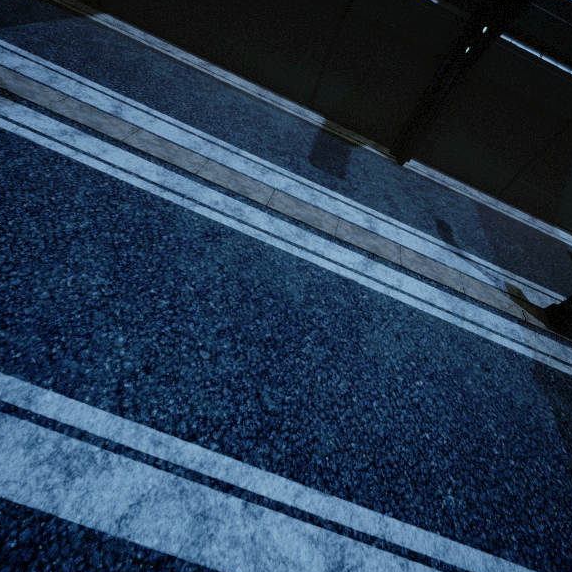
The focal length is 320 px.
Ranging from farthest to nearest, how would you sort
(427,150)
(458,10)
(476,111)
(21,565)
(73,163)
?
(427,150), (476,111), (458,10), (73,163), (21,565)

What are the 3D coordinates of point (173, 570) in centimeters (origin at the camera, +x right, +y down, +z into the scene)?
(-78, 198, 230)

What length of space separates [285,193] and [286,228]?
1.00m

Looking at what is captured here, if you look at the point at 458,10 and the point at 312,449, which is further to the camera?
the point at 458,10

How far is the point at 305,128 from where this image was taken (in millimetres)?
7786

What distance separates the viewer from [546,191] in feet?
28.8

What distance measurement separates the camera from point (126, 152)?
4.99m

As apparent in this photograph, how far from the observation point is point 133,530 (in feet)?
7.72

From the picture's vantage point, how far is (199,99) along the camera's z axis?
6875 millimetres

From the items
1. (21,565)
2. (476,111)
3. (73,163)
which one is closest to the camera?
(21,565)

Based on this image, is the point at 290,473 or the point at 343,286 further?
the point at 343,286

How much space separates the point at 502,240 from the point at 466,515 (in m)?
6.39

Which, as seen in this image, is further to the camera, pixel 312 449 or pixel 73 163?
pixel 73 163

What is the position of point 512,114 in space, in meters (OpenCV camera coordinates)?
(5.59, -4.23, 7.73)

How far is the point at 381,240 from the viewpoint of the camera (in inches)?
226

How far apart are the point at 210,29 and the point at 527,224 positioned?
9848 mm

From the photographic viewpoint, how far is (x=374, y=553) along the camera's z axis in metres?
2.75

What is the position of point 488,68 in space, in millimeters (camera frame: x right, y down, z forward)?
(4589, -4925, 7063)

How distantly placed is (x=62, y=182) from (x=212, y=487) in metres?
4.05

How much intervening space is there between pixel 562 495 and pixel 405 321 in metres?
2.55

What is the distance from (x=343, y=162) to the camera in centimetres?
729

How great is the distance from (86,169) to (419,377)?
17.3 feet

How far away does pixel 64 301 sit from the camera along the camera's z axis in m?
3.20
